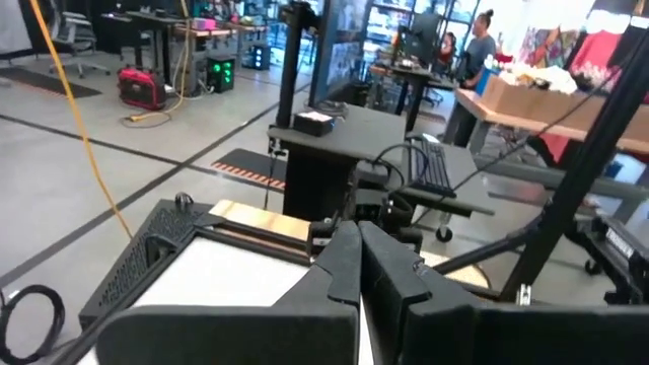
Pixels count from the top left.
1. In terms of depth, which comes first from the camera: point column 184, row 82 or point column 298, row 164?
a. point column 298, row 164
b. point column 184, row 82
a
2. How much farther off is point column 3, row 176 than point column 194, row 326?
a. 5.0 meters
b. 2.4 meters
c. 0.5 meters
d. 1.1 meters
b
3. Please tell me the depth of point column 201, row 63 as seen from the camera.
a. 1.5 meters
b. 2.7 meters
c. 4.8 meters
c
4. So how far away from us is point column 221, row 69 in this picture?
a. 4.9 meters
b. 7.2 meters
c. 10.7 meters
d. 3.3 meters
a
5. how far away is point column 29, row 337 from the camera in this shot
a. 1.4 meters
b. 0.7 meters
a
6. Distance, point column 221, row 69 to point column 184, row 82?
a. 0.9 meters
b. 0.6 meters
b
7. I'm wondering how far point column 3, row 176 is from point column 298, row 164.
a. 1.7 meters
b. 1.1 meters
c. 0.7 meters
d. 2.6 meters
d
